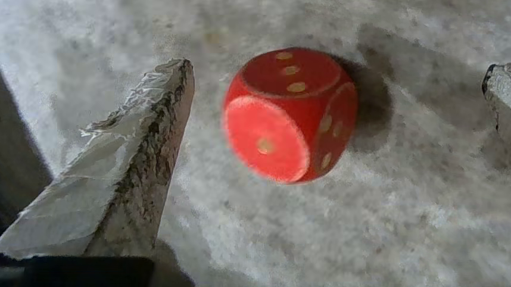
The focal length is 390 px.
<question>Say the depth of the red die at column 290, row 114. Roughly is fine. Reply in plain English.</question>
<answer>The red die at column 290, row 114 is at a depth of 0.16 meters.</answer>
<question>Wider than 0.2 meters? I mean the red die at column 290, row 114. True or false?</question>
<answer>False</answer>
